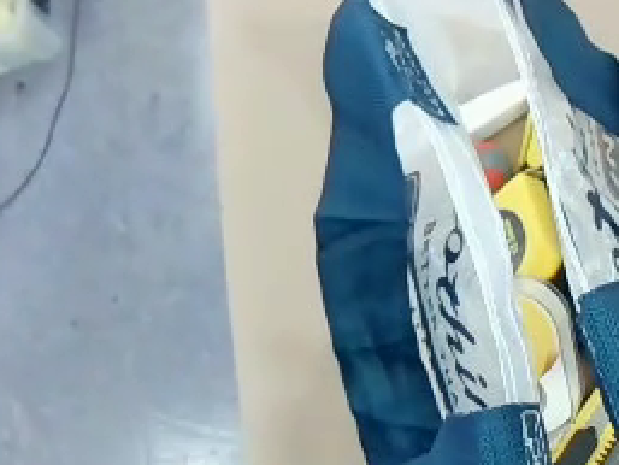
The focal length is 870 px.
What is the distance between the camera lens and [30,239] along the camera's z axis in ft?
5.560

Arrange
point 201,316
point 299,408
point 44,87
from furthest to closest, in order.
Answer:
point 44,87
point 201,316
point 299,408

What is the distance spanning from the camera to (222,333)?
1.506 meters

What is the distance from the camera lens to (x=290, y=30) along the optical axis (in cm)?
55.5

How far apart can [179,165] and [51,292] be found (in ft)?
1.171

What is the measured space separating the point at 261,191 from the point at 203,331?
39.90 inches

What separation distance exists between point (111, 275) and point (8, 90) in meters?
0.500

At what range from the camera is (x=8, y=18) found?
5.333 feet

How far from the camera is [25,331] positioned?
166.3cm

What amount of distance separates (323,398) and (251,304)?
2.87 inches

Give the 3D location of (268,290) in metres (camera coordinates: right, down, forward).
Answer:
(-0.025, 0.034, 0.527)

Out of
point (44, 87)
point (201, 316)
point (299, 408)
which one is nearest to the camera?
point (299, 408)

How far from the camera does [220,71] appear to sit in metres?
0.566

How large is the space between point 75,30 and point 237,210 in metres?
1.341

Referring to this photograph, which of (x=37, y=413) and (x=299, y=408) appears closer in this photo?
(x=299, y=408)

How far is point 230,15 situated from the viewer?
0.572 metres

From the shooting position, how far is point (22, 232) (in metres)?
1.703

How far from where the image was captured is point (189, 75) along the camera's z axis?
1.624 m

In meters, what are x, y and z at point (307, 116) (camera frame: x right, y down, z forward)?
(-0.002, -0.071, 0.539)

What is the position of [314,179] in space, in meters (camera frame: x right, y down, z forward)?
(0.002, -0.032, 0.529)

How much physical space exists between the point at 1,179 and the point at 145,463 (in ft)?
2.182

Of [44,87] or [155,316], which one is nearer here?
[155,316]
